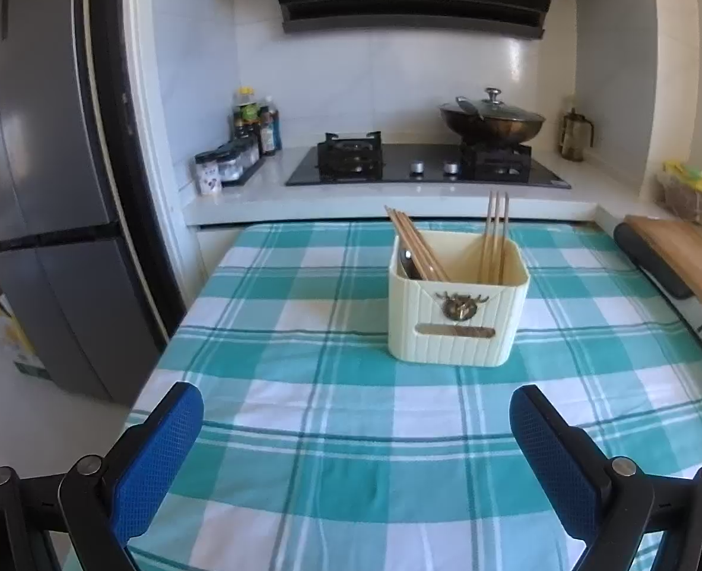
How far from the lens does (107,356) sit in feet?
3.529

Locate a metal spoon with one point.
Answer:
(408, 262)

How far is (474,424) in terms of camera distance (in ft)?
1.212

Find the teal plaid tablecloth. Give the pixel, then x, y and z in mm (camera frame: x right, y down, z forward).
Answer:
(334, 425), at (-19, 154, 384)

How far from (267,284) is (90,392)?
124.7cm

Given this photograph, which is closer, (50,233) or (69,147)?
(69,147)

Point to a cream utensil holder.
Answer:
(457, 306)

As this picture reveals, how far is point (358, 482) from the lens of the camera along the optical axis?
0.323 m

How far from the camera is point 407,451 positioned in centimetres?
35.0

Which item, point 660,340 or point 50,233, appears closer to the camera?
point 660,340

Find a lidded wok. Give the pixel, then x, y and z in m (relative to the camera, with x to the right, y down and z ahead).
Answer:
(491, 119), at (0.360, -0.426, 0.823)

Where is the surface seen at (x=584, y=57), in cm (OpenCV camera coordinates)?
(84.5, -82.5, 93.9)

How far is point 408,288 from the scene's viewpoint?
395 millimetres

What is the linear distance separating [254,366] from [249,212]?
466 mm

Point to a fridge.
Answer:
[37,187]

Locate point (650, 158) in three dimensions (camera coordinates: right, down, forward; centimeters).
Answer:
(84.3, -35.7, 72.8)

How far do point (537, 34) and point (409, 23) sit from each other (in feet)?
1.468

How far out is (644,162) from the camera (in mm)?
752

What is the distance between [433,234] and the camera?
486 mm

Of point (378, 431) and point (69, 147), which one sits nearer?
point (378, 431)

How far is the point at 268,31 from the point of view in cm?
104.3

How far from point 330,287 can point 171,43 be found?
716 mm

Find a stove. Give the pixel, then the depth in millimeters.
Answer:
[429,166], 967 millimeters
